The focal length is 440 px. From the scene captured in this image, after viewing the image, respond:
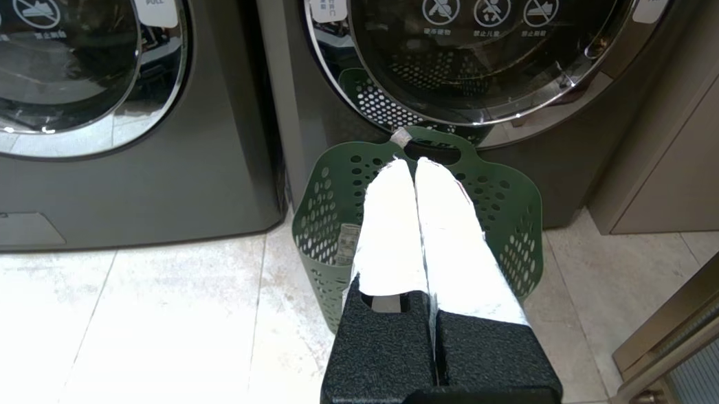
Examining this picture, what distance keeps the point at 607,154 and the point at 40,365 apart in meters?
1.170

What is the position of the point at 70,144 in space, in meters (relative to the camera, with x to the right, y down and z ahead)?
(-0.492, -0.099, 0.775)

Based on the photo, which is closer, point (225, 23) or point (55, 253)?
point (225, 23)

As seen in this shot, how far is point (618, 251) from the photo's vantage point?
40.40 inches

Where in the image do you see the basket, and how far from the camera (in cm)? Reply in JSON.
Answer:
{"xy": [327, 217], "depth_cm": 86.3}

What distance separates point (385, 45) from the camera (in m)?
0.669

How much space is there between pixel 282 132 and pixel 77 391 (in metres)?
0.600

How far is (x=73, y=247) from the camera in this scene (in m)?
1.007

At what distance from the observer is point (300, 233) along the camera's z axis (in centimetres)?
72.3

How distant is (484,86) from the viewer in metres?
0.729

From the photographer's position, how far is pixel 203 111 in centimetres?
77.1

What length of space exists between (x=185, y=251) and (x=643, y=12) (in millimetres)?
985

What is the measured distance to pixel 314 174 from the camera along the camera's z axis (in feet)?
2.515

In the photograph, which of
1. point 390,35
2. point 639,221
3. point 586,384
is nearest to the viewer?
point 390,35

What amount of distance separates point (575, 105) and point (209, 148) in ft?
2.156

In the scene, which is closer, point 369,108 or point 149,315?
point 369,108

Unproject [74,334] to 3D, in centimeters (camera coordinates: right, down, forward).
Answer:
(-56.1, 26.0, 90.5)

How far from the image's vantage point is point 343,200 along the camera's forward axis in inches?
35.31
